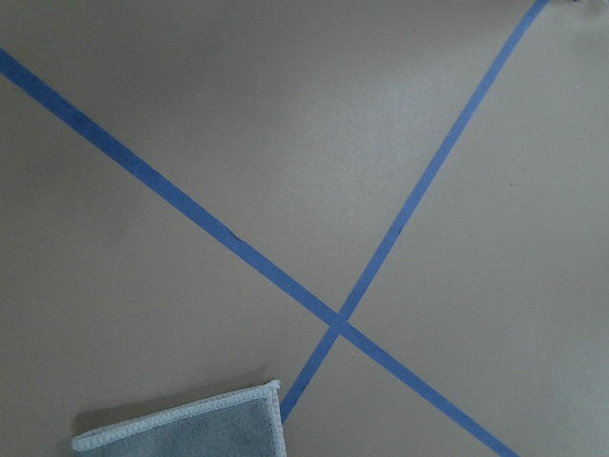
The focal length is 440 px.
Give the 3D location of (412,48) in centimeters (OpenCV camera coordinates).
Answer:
(8.2, -13.9, 33.7)

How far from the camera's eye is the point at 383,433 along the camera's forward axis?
32.9cm

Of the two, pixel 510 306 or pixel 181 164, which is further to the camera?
pixel 510 306

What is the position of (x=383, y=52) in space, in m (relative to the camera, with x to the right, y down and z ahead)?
(0.059, -0.131, 0.326)

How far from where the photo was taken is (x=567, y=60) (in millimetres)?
411

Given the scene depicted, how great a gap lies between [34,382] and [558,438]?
0.435 metres

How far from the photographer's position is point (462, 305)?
1.184ft

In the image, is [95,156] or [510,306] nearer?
[95,156]

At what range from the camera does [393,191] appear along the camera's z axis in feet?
1.086

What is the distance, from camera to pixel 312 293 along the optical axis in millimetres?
303

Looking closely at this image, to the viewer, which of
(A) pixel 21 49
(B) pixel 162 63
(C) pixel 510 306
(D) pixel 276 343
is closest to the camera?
(A) pixel 21 49

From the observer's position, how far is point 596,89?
1.408 feet

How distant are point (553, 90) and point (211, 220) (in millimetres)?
336

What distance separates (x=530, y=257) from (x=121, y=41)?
362 millimetres

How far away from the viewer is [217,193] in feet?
0.903

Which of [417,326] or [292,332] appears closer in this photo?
[292,332]

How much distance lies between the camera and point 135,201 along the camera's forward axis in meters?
0.256

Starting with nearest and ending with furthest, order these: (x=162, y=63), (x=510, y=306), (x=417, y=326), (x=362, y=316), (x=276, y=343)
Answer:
(x=162, y=63) < (x=276, y=343) < (x=362, y=316) < (x=417, y=326) < (x=510, y=306)

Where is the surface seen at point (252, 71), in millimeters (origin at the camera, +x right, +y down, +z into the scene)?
(-33, -102, 284)

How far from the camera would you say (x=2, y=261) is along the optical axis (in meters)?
0.229

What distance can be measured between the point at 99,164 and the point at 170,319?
98 mm

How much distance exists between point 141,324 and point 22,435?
81 mm

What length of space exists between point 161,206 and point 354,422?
0.664 feet
